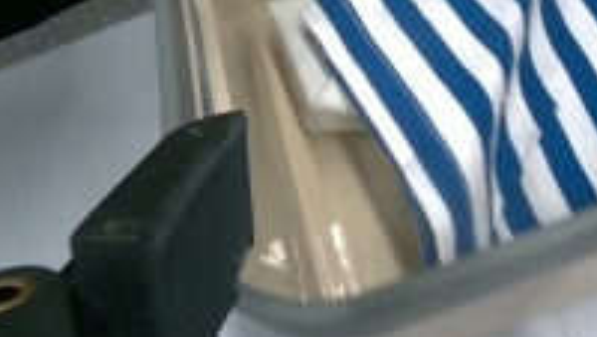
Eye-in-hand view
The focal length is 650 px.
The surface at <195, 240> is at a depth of 8.2cm.
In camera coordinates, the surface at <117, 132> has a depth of 27.7cm.
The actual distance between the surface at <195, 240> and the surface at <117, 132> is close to 20.5cm.
